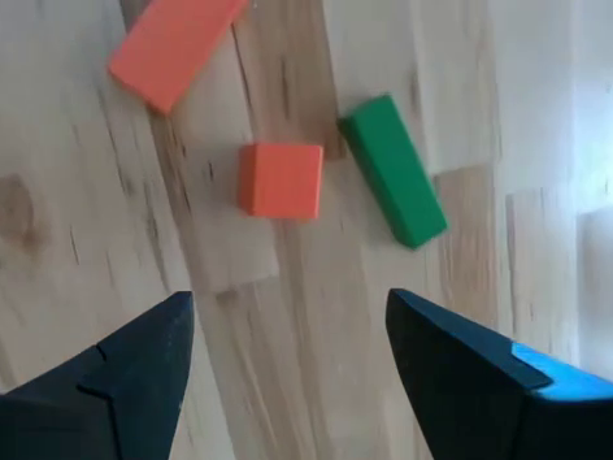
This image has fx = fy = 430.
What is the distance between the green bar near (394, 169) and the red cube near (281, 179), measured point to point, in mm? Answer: roughly 62 mm
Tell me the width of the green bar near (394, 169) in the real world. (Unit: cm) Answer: roughly 2.7 cm
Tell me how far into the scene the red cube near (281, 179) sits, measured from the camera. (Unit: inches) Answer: roughly 6.9 in
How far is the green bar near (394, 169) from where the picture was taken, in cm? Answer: roughly 20.2 cm
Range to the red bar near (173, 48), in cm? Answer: roughly 17.0 cm
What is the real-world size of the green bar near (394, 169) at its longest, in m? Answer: roughly 0.077 m
